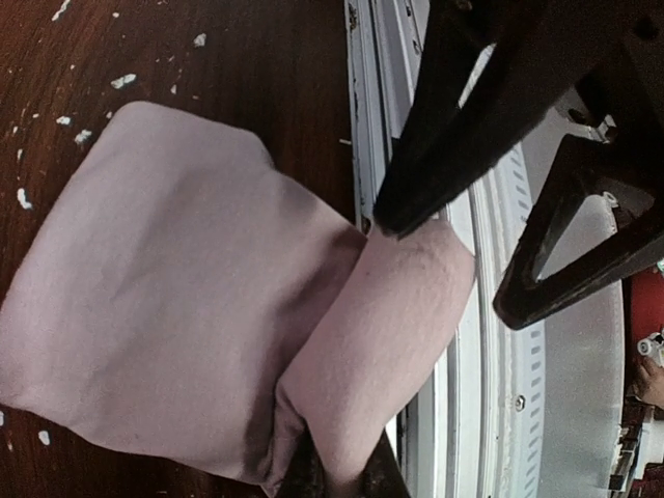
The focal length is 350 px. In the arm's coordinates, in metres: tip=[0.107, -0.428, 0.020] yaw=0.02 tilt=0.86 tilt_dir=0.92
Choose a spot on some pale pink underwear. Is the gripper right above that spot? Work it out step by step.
Pale pink underwear: at (197, 315)
Spot straight below the gripper: (316, 424)
Gap right in the picture ≈ -0.042 m
Gap up in the picture ≈ 0.036 m
Picture right, in the arm's axes = (cos(yaw), sin(yaw)) = (cos(0.02), sin(0.02)) = (1.000, 0.020)
Picture up, in the arm's axes = (-sin(yaw), cos(yaw)) = (-0.020, 1.000)
Move = gap right · picture right + gap up · picture up = -0.042 · (1.000, 0.020) + 0.036 · (-0.020, 1.000) = (-0.043, 0.035) m
Target = tip + move = (0.107, -0.428) + (-0.043, 0.035) = (0.064, -0.393) m
Distance to move = √((-0.043)² + 0.035²) = 0.055 m
Lined up (within 0.02 m)? 0.055 ≥ 0.02, so no
